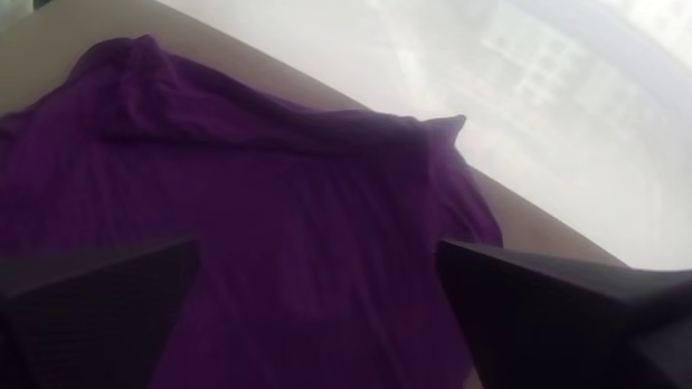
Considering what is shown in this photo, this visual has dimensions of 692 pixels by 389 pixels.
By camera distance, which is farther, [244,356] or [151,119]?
[151,119]

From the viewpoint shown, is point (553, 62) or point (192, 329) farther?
point (553, 62)

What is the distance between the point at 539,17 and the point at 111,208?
59.0 cm

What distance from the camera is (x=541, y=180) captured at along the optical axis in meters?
0.567

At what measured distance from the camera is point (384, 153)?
397 millimetres

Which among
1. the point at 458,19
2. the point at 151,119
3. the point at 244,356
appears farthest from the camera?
the point at 458,19

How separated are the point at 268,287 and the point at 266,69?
294 millimetres

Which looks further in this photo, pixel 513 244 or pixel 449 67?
pixel 449 67

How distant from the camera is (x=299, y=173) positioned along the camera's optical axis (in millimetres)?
387

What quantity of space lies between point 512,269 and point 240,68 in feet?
1.546

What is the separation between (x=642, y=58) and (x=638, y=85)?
0.131 ft

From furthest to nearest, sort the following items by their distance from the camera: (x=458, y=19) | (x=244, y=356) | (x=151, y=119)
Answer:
1. (x=458, y=19)
2. (x=151, y=119)
3. (x=244, y=356)

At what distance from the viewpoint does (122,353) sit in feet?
0.207

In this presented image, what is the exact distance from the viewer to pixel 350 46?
614mm

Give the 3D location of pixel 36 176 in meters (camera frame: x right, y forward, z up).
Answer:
(-0.332, 0.316, 0.009)

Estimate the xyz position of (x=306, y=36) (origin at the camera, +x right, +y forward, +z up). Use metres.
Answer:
(-0.068, 0.641, 0.281)

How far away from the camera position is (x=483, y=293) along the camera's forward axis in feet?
0.278

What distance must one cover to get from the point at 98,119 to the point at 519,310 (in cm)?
45.9

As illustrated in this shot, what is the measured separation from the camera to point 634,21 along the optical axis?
0.388 m

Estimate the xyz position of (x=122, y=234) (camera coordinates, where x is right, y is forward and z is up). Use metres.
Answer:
(-0.207, 0.315, -0.042)

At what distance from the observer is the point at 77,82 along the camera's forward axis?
0.396 meters

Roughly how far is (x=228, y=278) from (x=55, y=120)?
0.298 metres

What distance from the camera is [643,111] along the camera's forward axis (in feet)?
1.420
